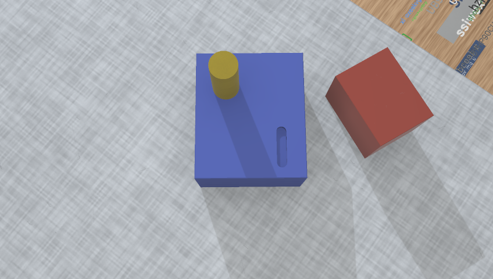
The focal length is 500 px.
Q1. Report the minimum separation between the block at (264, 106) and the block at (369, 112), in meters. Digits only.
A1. 0.025

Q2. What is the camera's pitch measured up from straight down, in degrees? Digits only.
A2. 13

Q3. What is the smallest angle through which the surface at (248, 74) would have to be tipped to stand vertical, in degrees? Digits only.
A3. 90

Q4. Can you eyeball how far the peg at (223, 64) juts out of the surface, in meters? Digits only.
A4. 0.048

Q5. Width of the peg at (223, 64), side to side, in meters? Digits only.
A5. 0.021

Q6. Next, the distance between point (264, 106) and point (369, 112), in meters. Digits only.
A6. 0.082

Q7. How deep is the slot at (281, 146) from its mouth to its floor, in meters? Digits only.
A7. 0.003

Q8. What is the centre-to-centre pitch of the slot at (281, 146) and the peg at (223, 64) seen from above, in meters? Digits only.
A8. 0.065

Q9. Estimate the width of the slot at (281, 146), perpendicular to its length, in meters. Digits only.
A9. 0.008

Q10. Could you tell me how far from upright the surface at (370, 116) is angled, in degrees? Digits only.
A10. 90

